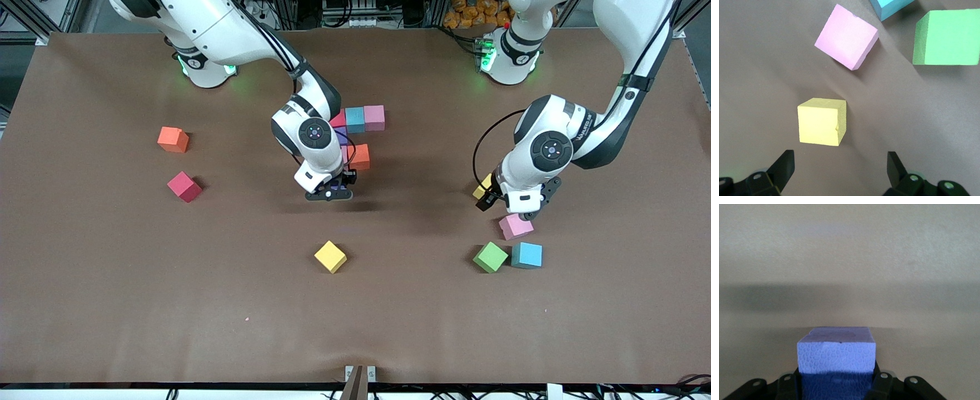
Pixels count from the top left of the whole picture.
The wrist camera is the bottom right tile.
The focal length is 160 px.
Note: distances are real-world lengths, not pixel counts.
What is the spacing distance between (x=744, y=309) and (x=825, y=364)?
0.124 m

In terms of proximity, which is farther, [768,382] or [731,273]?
[768,382]

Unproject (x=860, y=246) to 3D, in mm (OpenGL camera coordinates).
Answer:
(10, 56, -157)

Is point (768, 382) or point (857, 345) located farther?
point (768, 382)

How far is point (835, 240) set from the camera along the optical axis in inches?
6.20

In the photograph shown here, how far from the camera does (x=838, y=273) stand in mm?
163

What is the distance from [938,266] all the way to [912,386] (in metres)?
0.119

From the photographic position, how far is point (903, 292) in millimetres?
164

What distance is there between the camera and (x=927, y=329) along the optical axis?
0.170 metres

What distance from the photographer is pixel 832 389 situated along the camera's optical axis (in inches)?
4.42

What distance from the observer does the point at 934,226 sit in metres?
0.152

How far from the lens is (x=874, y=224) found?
0.153m

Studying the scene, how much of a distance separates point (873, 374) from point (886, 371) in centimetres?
6.7

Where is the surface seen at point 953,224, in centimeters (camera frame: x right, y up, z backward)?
(9.9, 7.5, -15.1)

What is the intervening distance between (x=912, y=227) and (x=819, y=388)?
163mm

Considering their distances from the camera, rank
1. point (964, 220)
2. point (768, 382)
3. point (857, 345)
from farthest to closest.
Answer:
point (768, 382), point (964, 220), point (857, 345)

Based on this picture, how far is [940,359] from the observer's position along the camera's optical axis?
17.5cm
